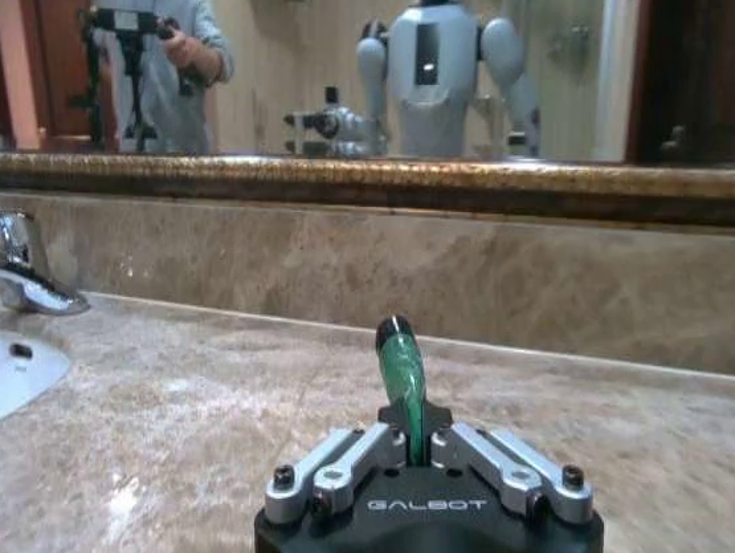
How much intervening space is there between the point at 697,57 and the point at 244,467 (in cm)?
145.8

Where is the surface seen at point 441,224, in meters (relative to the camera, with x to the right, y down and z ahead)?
(0.095, -0.050, 0.551)

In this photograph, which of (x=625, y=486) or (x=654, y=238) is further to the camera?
(x=654, y=238)

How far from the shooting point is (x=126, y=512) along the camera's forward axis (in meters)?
0.326

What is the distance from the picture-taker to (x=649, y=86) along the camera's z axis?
128.3cm

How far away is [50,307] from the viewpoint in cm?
67.6

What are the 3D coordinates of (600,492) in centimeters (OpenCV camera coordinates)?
(18.3, 12.7, 32.7)

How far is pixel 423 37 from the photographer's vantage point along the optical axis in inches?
48.76

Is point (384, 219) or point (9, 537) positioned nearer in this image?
point (9, 537)

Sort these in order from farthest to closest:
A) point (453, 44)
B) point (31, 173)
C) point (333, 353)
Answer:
point (453, 44), point (31, 173), point (333, 353)

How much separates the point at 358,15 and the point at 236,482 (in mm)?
2568

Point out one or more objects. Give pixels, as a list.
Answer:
- green tube (401, 374)

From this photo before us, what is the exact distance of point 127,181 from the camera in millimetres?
689

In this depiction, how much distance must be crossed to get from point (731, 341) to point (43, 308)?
93.1 cm

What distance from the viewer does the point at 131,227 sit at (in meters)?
0.704

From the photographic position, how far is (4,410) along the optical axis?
19.71 inches

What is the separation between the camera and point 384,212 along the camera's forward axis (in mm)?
572

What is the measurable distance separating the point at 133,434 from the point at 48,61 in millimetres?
2238
